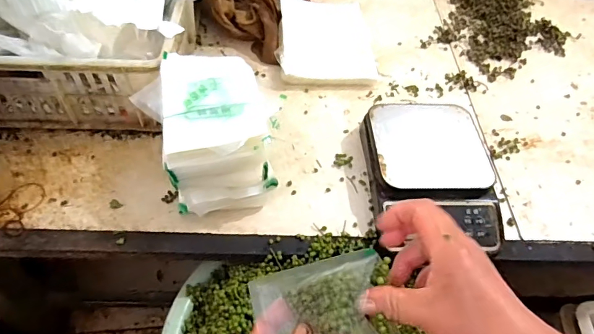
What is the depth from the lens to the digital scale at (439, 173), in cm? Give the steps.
Edge pixels: (373, 106), (495, 252)
Actual size across the line of sight ~ 24.9 cm
Size in pixels = sqrt((495 - 373)**2 + (252 - 106)**2) = 190 px
Focal length ~ 420 px
Distance = focal length * actual size / size in pixels = 420 * 24.9 / 190 = 55.0 cm
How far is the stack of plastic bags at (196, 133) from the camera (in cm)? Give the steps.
Edge pixels: (203, 56), (203, 215)
Actual size across the line of sight ~ 19.5 cm
Size in pixels = 215 - 56 = 159 px
Distance = focal length * actual size / size in pixels = 420 * 19.5 / 159 = 51.5 cm
